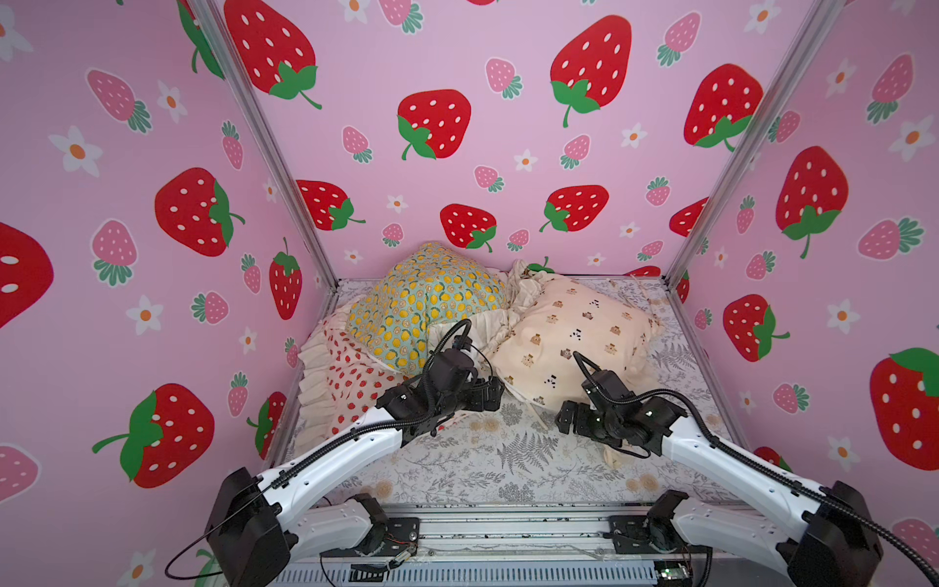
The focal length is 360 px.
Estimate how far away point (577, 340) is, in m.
0.924
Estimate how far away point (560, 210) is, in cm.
109.2
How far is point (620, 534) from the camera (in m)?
0.753
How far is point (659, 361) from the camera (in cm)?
104.0
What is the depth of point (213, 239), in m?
0.731
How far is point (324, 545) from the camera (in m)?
0.552
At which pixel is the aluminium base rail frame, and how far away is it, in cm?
(448, 544), 74.8 cm
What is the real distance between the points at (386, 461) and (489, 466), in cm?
24.9
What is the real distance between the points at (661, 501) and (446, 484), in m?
0.452
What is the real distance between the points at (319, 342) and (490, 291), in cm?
53.8
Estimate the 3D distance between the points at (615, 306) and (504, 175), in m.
0.494
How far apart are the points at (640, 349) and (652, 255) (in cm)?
39.5
